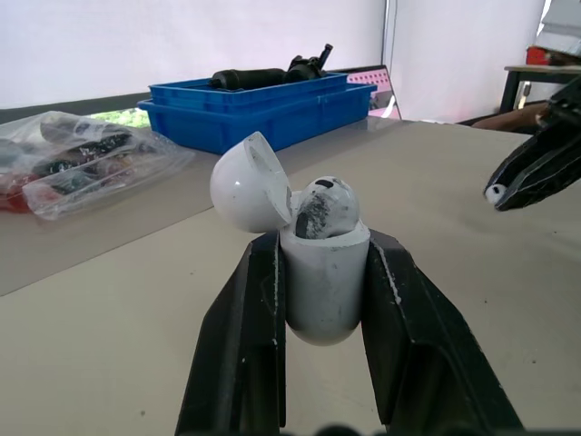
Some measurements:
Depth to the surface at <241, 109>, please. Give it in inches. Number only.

17.3

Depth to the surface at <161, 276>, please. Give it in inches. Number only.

9.1

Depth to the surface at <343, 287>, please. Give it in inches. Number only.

3.0

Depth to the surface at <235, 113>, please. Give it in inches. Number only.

17.3

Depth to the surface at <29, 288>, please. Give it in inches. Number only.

8.7

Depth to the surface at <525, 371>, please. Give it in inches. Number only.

6.2

